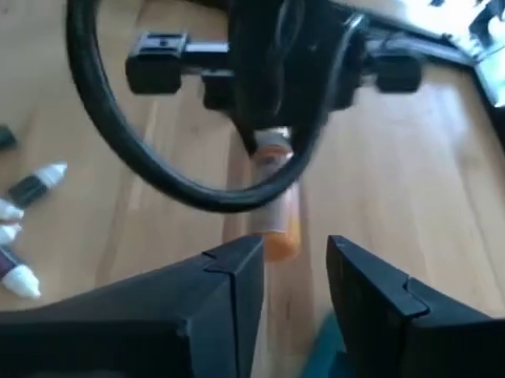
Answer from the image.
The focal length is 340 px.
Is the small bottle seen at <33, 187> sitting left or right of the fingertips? left
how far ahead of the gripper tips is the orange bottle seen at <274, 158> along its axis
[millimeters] 146
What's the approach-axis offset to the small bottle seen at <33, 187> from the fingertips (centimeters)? 16.4
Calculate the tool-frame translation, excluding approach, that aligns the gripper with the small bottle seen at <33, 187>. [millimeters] 203 left / 41 down
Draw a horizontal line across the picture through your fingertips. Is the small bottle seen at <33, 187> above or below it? above
